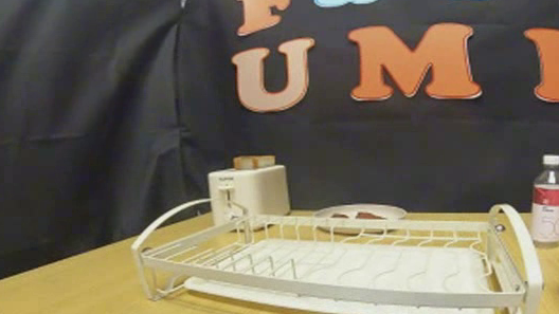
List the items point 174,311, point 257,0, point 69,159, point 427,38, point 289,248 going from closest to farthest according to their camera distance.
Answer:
point 174,311, point 289,248, point 427,38, point 69,159, point 257,0

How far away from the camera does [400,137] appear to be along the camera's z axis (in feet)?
2.753

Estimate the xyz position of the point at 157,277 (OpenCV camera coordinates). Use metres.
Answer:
(-0.184, 0.191, 0.454)

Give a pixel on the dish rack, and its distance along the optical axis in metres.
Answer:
[337, 273], 0.425 metres

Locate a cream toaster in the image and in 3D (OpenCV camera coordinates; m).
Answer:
(249, 189), at (-0.064, 0.077, 0.724)

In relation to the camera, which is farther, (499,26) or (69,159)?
(69,159)

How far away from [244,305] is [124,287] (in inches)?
8.43

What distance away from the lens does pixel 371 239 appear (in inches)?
23.31

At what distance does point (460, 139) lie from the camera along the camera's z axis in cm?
76.4

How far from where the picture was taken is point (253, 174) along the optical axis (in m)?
0.728

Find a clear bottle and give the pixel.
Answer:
(550,200)

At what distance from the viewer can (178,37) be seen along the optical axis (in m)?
1.240

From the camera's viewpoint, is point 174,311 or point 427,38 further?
point 427,38

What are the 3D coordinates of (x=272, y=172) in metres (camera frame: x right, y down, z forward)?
(-0.016, 0.041, 0.795)

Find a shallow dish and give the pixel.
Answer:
(360, 213)

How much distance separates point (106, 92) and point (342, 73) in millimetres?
738

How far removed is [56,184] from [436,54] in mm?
1119

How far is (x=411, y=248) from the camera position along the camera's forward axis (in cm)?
50.6

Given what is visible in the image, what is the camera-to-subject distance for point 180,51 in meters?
1.224

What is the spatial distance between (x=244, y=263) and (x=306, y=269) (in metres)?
0.100

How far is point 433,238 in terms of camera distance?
546 millimetres
